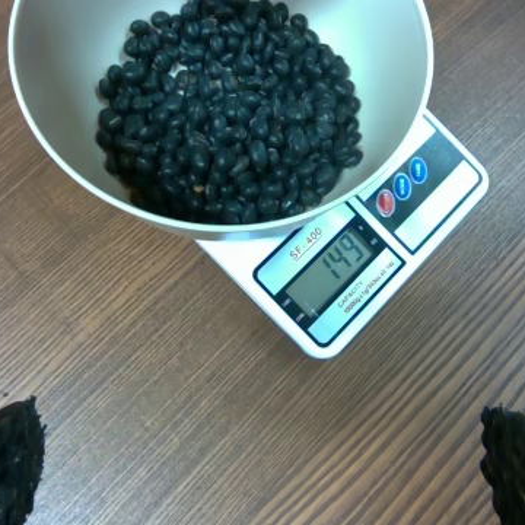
In my own camera frame, to point at the bowl at [391, 59] I have to go up.
Along where the gripper points, the separation between its tips and the bowl at [391, 59] is seven inches.
To line the gripper up with the bowl at [391, 59], it needs to move two inches right.
The remaining forward travel before the fingers are even with the scale at [445, 200] is eight inches.
In the photo, the scale at [445, 200] is found to the right of the gripper.
